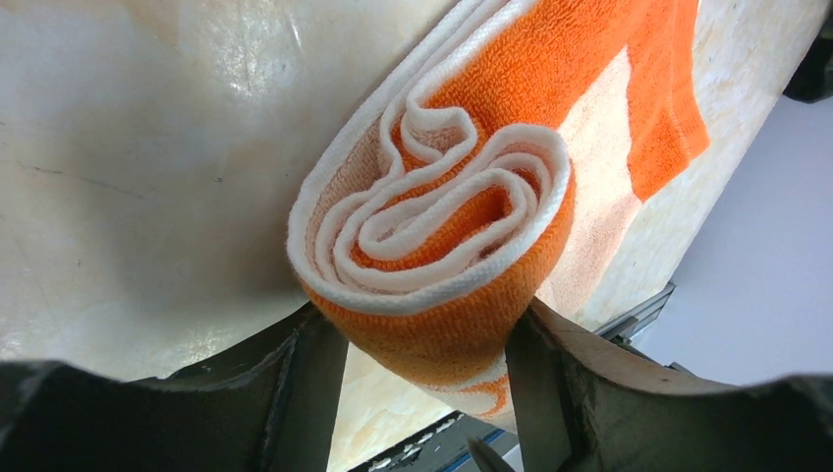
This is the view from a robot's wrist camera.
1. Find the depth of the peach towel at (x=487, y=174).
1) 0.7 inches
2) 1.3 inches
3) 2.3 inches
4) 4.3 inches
4
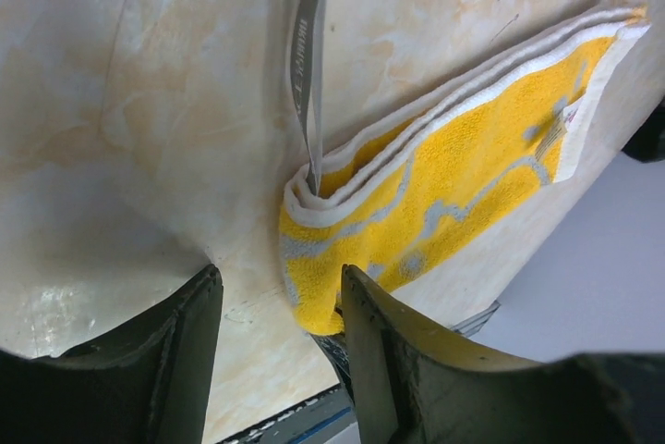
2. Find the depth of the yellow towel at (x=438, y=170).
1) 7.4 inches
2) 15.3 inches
1
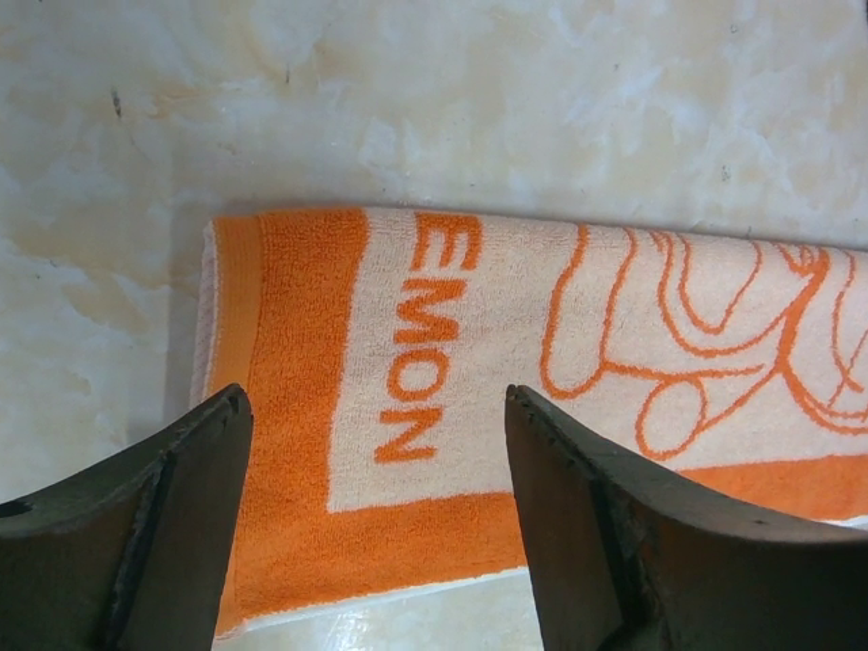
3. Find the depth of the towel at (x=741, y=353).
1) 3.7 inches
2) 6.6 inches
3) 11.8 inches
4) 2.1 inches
3
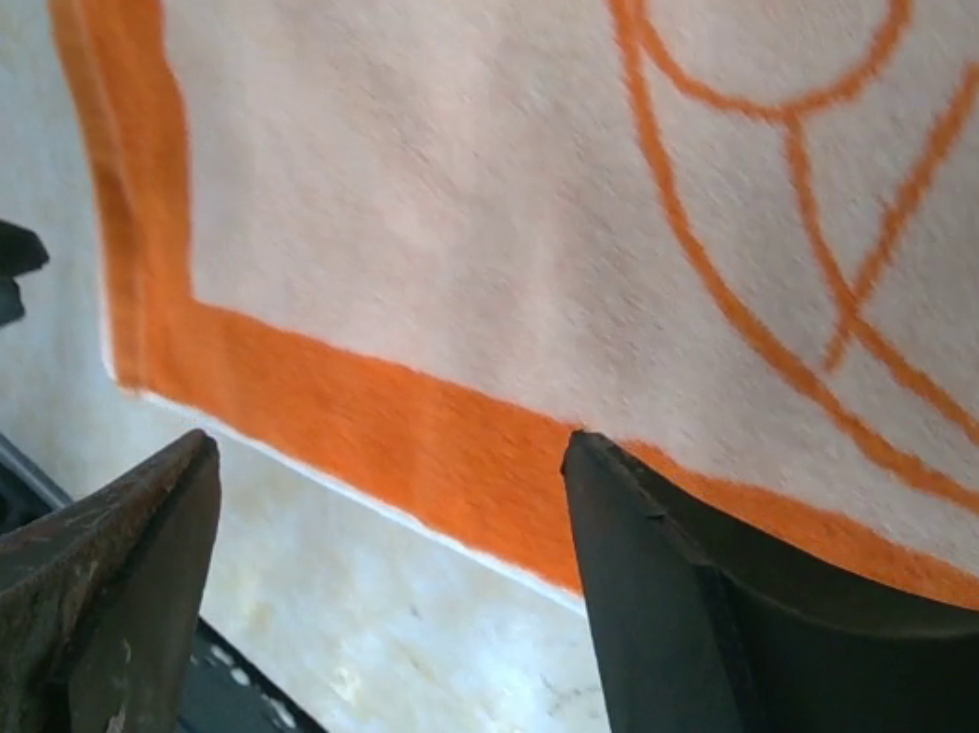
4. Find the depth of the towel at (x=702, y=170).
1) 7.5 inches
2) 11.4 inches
1
